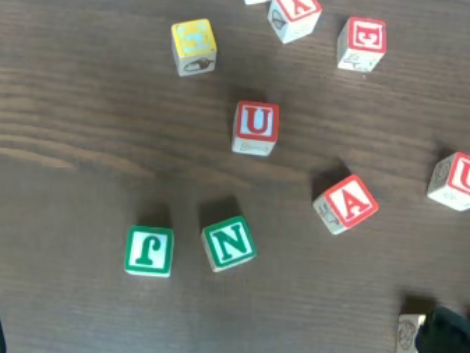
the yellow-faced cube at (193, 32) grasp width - 3.2 centimetres.
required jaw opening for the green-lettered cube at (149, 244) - 3.0 centimetres.
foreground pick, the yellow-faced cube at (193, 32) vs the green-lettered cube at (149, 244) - The green-lettered cube.
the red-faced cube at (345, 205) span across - 3.7 centimetres.
